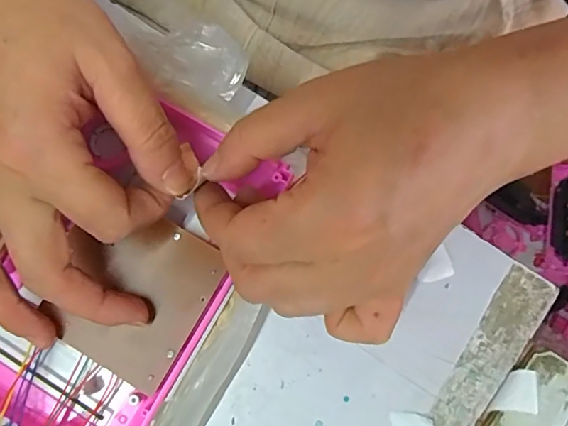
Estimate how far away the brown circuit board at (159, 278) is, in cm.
23.1
